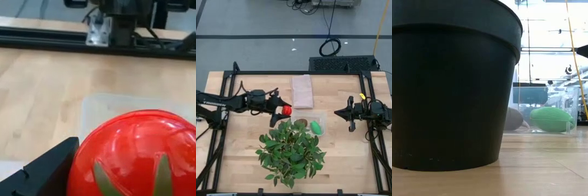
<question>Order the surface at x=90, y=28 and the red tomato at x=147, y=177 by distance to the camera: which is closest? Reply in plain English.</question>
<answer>It looks like the red tomato at x=147, y=177 is nearer.</answer>
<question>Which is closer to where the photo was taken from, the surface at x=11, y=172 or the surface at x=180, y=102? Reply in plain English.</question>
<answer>Pretty sure it's the surface at x=11, y=172.</answer>
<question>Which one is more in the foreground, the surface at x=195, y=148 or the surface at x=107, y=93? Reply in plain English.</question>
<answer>The surface at x=195, y=148 sits closer.</answer>
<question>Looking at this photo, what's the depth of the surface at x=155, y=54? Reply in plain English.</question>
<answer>Maybe 22.3 in.</answer>
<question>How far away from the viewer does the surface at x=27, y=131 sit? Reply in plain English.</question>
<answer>I'd estimate 14.8 in.</answer>
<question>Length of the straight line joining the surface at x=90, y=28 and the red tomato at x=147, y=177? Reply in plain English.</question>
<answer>Looks like 23.1 in.</answer>
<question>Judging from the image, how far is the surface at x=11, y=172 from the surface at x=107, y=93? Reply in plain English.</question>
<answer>About 8.8 in, straight-line.</answer>
